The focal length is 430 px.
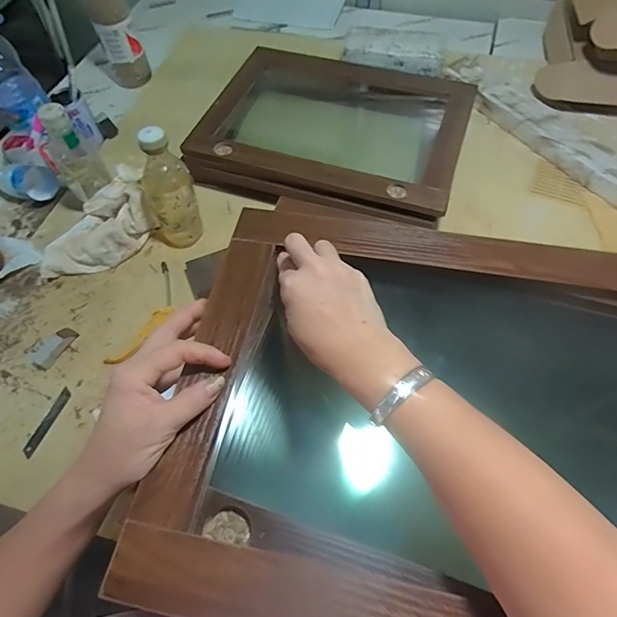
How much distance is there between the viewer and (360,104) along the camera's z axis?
1.40m

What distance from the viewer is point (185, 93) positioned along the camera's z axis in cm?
98.0

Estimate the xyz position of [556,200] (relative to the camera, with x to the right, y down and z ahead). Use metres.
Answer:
(0.460, -0.201, 0.799)

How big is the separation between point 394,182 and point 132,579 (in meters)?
0.64

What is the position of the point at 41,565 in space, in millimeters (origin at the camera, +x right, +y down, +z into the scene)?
(-194, 186, 308)

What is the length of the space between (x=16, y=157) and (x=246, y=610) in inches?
36.74

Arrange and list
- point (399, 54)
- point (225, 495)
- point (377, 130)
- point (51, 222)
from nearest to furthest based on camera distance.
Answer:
point (225, 495), point (51, 222), point (399, 54), point (377, 130)

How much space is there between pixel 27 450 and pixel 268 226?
0.46 meters

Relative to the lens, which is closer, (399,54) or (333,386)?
(333,386)

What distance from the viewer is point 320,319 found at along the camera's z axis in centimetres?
32.7

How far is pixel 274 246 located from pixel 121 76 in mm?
845

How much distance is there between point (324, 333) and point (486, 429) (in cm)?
12.7

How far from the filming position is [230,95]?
825 mm

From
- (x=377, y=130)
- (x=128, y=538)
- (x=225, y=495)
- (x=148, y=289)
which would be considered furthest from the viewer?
(x=377, y=130)

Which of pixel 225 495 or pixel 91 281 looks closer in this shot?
pixel 225 495

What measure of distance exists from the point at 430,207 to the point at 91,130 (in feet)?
2.30

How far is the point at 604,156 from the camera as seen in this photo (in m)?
0.81

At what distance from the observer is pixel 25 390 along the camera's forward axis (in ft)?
2.05

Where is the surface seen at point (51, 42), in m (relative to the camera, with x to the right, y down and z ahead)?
(-0.902, -0.933, 1.465)

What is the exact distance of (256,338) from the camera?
38.4cm

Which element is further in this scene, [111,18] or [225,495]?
[111,18]

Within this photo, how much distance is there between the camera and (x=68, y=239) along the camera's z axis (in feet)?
2.46

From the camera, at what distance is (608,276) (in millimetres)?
395
